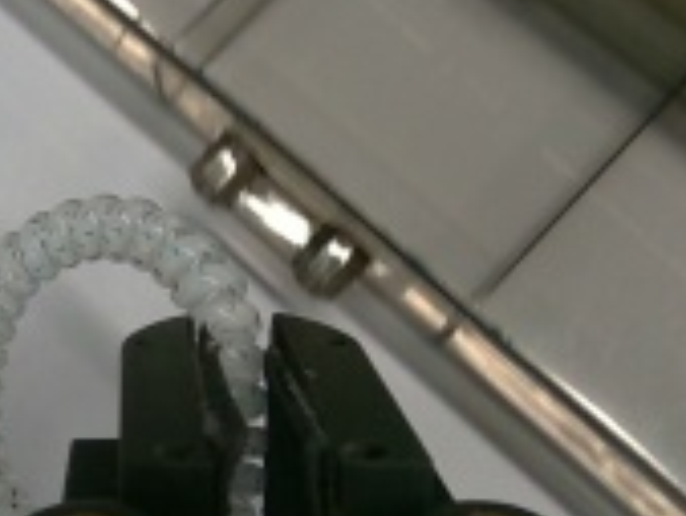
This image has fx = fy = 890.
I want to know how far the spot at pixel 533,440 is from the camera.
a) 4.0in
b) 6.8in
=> b
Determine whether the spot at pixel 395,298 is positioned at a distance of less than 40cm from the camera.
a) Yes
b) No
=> a
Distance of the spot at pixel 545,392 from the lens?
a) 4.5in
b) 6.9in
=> b
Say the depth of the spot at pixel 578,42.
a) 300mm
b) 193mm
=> b
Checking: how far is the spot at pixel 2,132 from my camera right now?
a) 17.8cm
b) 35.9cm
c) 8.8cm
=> a
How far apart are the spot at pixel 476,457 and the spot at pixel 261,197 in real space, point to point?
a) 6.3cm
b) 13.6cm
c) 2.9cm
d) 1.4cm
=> a
